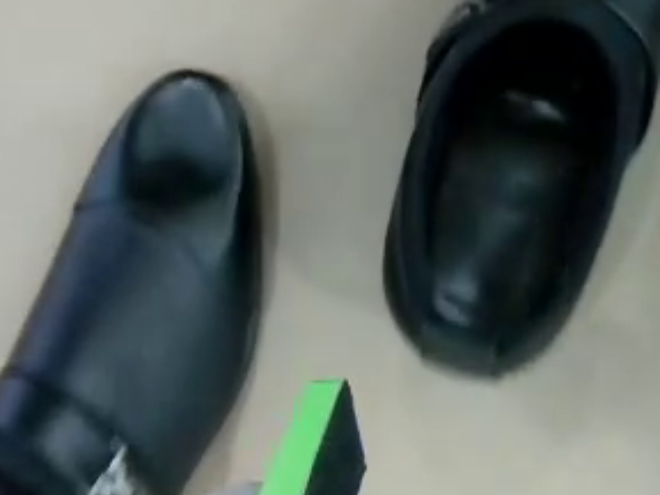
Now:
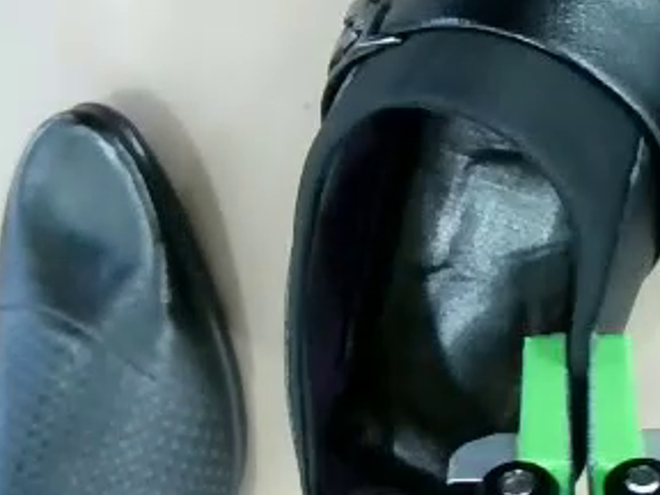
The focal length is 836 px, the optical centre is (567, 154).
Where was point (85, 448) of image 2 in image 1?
[139, 317]
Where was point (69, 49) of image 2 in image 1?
[181, 38]
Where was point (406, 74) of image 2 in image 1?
[499, 5]
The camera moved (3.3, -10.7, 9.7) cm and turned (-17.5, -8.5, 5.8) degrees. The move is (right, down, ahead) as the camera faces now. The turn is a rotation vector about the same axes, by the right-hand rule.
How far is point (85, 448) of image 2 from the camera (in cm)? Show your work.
Same point in image 1: (139, 317)
Lens distortion: too large to triangulate
Estimated depth ≈ 21.7 cm
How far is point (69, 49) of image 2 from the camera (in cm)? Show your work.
Same point in image 1: (181, 38)
Lens distortion: too large to triangulate
Estimated depth ≈ 24.0 cm
